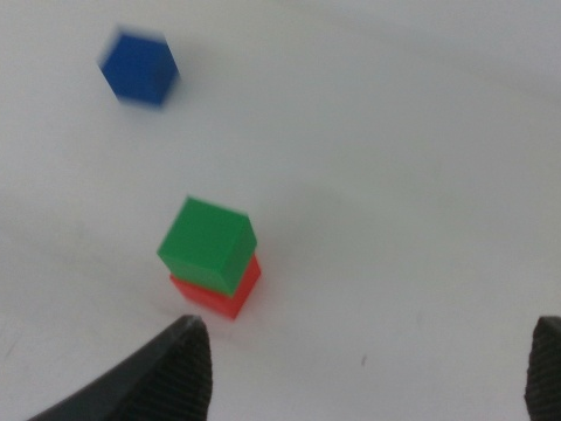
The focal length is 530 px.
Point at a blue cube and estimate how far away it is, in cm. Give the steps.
Position in the image: (140, 71)
Opposite edges: (133, 100), (145, 39)
Size in pixels = √((145 - 133)² + (100 - 39)²) = 62 px
Actual size ≈ 6.4 cm
Depth = focal length × actual size / size in pixels = 530 × 6.4 / 62 = 54.7 cm
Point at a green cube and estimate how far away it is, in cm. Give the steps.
Position in the image: (206, 250)
Opposite edges: (168, 231), (249, 259)
Size in pixels = √((249 - 168)² + (259 - 231)²) = 86 px
Actual size ≈ 6.4 cm
Depth = focal length × actual size / size in pixels = 530 × 6.4 / 86 = 39.4 cm
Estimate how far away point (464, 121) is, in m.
0.56
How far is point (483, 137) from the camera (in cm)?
55.4
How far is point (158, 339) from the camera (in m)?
0.10
